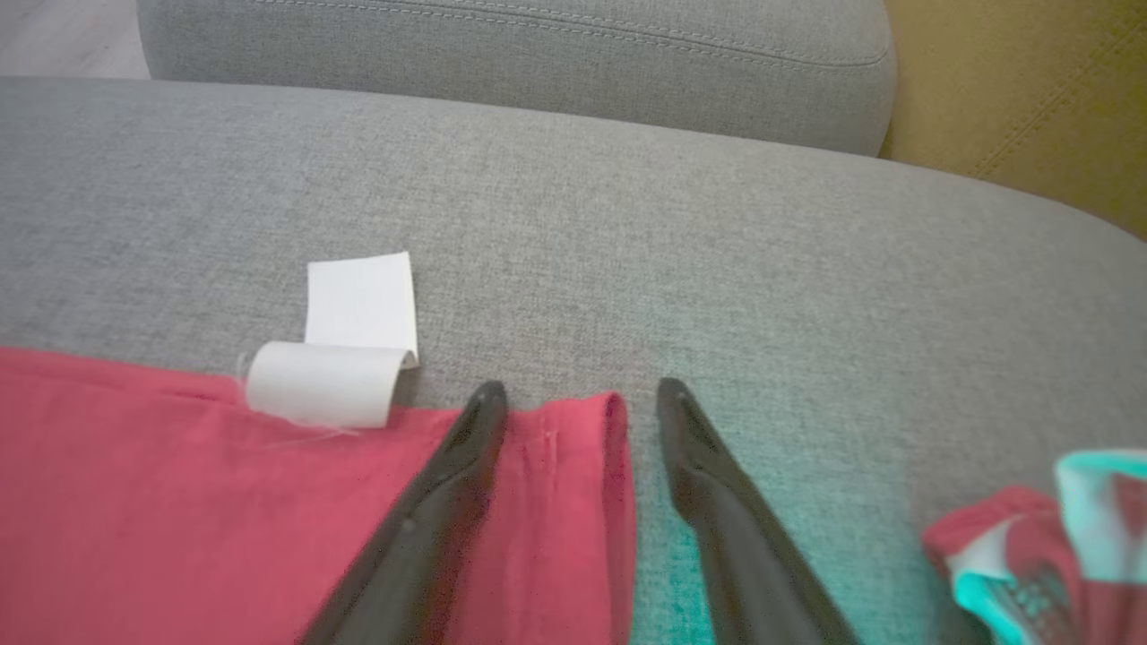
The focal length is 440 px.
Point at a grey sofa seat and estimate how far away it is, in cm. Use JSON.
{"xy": [771, 70], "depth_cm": 27.2}
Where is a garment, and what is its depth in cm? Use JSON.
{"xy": [193, 516], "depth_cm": 7.7}
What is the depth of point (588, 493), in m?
0.087
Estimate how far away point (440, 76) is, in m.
0.276
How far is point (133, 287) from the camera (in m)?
0.107
